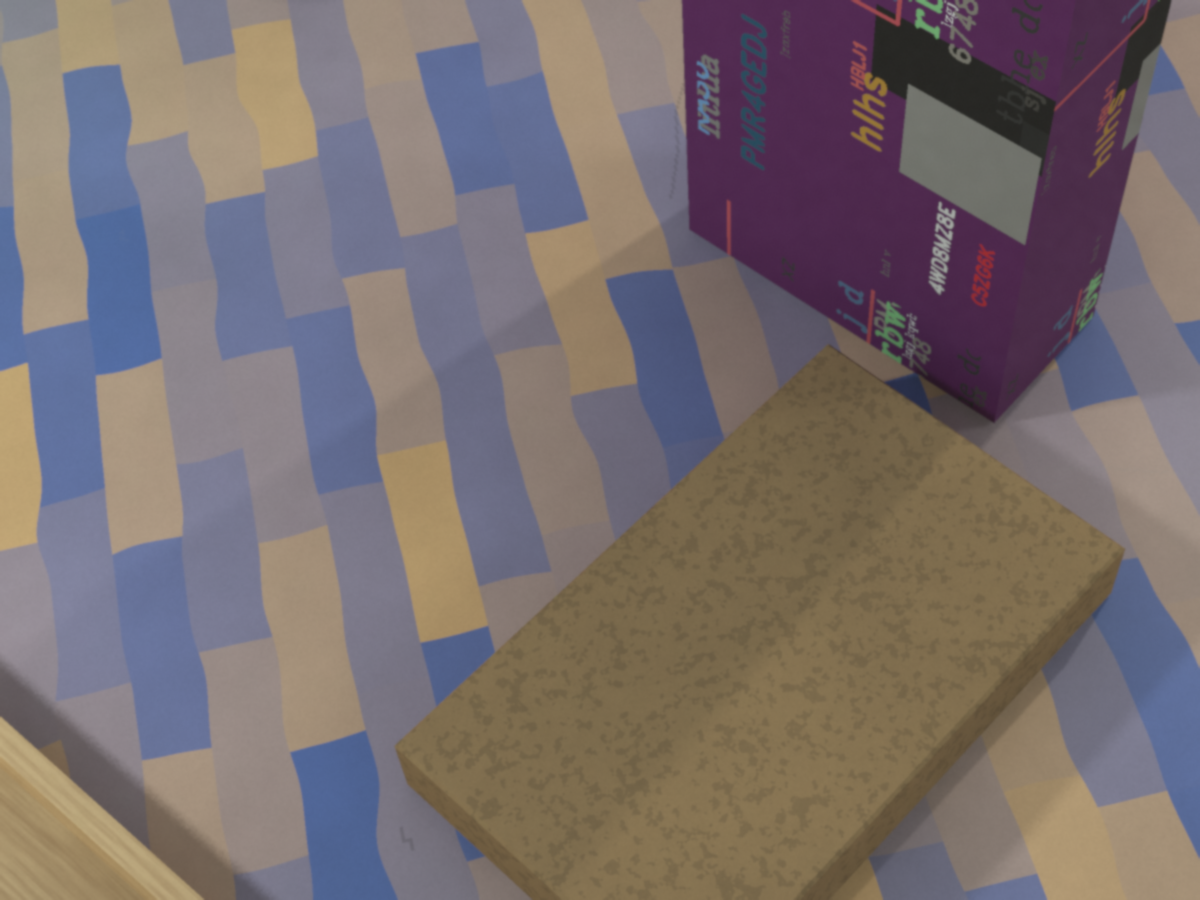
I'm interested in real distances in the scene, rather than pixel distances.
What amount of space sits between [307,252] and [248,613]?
0.10 meters

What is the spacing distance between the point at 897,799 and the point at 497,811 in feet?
0.26

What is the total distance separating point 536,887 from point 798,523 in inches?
3.78

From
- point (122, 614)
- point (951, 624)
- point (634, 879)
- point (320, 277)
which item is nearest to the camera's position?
point (634, 879)

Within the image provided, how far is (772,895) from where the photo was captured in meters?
0.37

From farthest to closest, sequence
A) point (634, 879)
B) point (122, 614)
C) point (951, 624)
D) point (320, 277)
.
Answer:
point (320, 277) > point (122, 614) > point (951, 624) > point (634, 879)

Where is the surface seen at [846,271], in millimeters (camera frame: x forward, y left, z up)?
(454, -58, 42)

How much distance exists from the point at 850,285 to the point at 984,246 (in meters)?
0.05

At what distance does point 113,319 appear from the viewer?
488mm

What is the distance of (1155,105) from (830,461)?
0.15m

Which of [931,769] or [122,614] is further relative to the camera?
[122,614]

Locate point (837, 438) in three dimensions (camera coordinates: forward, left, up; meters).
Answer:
(0.430, -0.053, 0.003)

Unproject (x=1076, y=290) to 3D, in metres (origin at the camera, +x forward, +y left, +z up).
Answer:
(0.446, -0.110, 0.037)

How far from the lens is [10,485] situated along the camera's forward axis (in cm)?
46.2

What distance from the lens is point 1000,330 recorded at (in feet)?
1.40

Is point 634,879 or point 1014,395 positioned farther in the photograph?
point 1014,395

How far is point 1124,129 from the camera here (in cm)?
40.7

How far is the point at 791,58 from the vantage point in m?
0.41

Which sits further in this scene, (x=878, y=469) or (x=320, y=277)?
(x=320, y=277)

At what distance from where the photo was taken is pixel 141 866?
1.259 ft

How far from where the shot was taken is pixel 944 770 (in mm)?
404

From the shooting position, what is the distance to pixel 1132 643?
0.42 metres

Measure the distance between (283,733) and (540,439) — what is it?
0.09m
